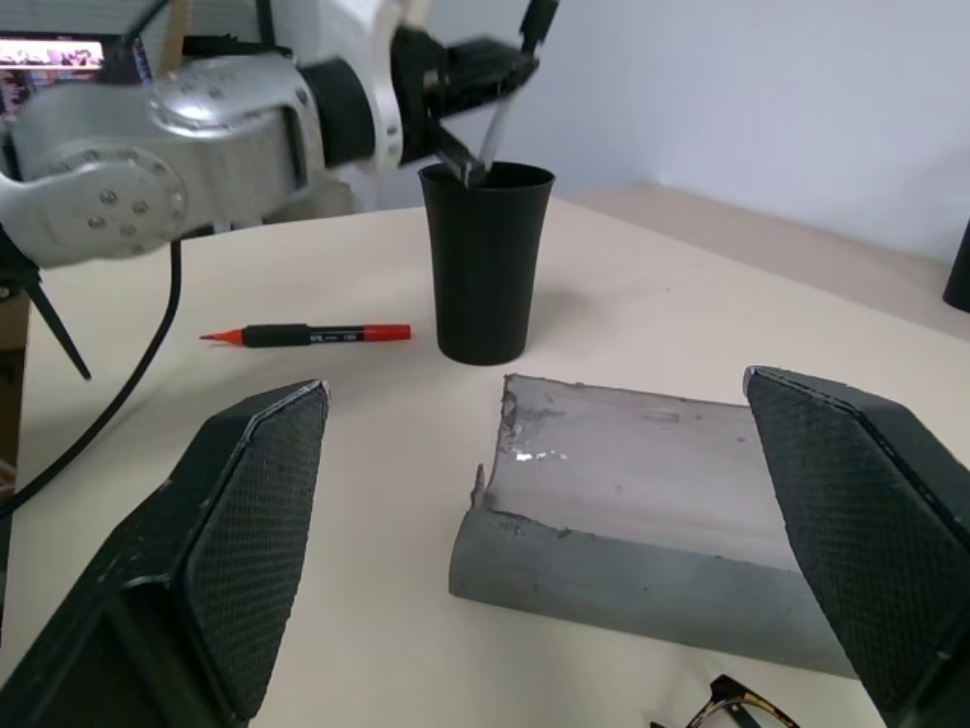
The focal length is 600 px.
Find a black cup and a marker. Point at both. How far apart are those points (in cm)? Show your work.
Black cup: at (479, 311), depth ≈ 36.5 cm
Marker: at (281, 334), depth ≈ 39.7 cm
Difference across the image ≈ 13.2 cm
Depth difference = 39.7 - 36.5 = 3.2 cm
Total distance = √(difference across the image² + depth difference²) = √(13.2² + 3.2²) = 13.6 cm
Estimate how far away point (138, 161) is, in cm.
23.0
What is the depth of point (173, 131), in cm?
23.6
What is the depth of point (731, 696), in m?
0.177
